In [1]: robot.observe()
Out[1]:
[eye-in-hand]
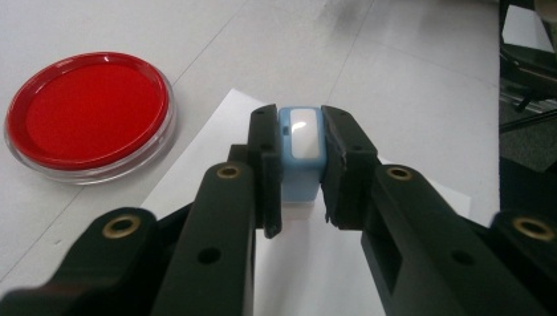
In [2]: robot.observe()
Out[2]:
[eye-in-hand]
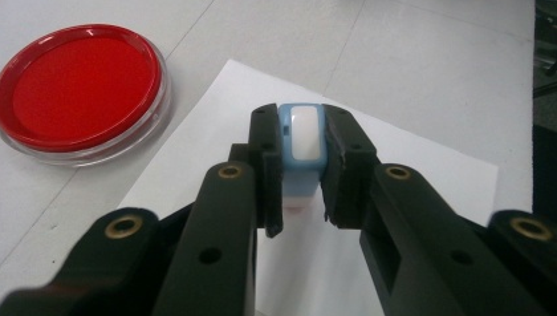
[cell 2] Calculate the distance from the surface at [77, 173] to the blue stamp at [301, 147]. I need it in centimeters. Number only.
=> 10.8
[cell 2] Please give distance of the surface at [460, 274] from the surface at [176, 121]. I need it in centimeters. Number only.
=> 13.4
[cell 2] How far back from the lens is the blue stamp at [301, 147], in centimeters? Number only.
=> 9.8
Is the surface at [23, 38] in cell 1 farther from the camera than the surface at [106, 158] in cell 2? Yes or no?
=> yes
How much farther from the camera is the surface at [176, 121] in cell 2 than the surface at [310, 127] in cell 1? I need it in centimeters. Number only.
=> 4.6
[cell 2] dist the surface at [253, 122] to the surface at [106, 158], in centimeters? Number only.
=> 8.0
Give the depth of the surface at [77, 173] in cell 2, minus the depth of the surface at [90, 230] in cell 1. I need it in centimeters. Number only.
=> 7.5
